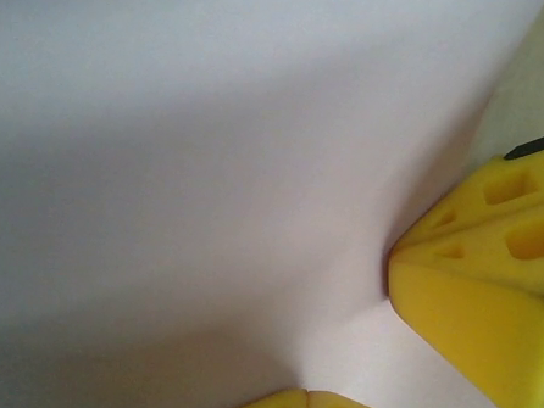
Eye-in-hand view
Measured in 3D, the distance from the spot at pixel (136, 110) to the spot at pixel (55, 336) is 1.2 in.
In camera coordinates, the spot at pixel (55, 336) has a depth of 2.5 in.
In this image, the depth of the spot at pixel (49, 283) is roughly 2.4 in.
The camera sees the spot at pixel (100, 294) at a depth of 2.6 in.
The camera is separated from the spot at pixel (482, 273) by 3.1 in.
